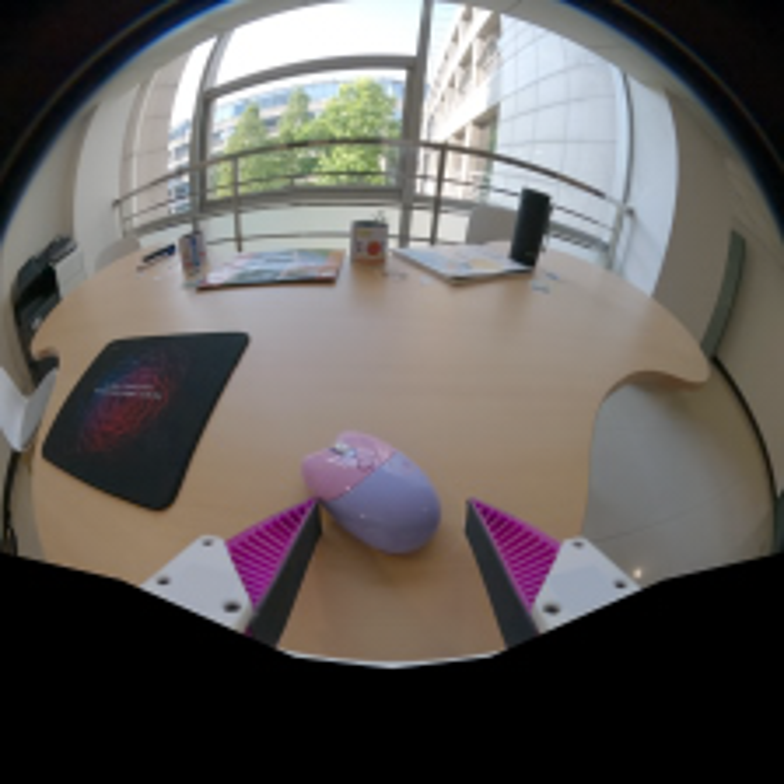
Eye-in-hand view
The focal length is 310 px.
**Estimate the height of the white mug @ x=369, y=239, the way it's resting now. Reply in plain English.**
The white mug @ x=369, y=239 stands 85 millimetres high.

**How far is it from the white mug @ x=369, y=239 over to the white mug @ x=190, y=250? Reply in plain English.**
The white mug @ x=369, y=239 and the white mug @ x=190, y=250 sit about 434 millimetres from each other.

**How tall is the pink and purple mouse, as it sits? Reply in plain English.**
The pink and purple mouse rises 38 millimetres from the tabletop.

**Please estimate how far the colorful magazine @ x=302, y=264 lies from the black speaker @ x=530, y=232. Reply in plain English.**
The direct distance between the colorful magazine @ x=302, y=264 and the black speaker @ x=530, y=232 works out to 556 millimetres.

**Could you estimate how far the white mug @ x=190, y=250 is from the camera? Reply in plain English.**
Relative to the camera, the white mug @ x=190, y=250 sits at a depth of 543 millimetres.

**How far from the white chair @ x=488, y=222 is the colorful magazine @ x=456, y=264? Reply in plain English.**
The estimated distance from the white chair @ x=488, y=222 to the colorful magazine @ x=456, y=264 is 965 millimetres.

